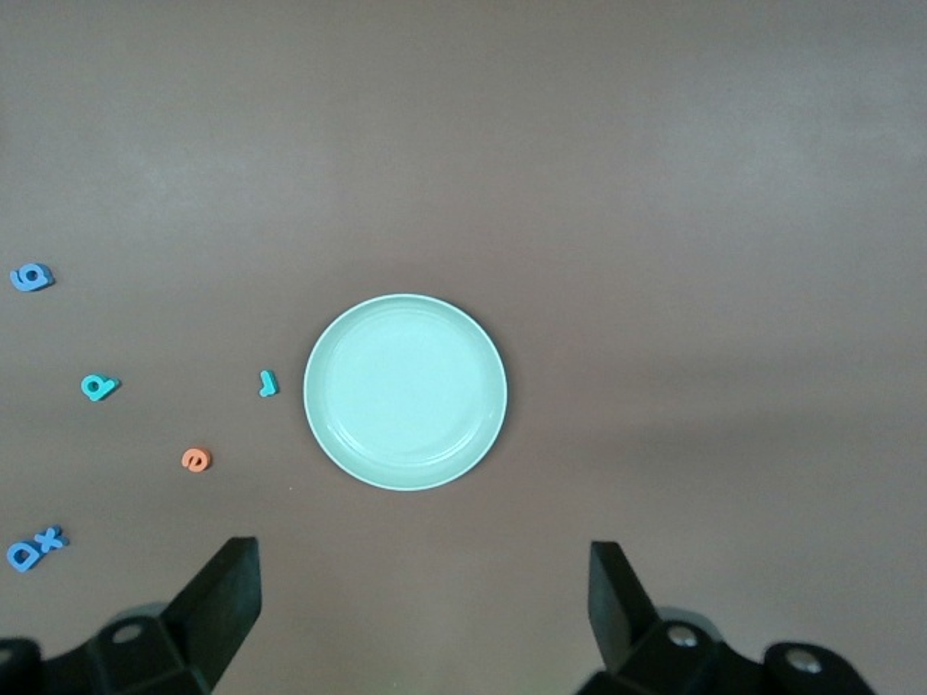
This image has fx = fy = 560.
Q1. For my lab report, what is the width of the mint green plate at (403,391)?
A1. About 19.8 centimeters

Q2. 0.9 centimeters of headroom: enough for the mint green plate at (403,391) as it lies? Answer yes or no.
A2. No

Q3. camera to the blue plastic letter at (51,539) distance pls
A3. About 59.6 centimeters

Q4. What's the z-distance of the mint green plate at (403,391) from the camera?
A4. About 56.9 centimeters

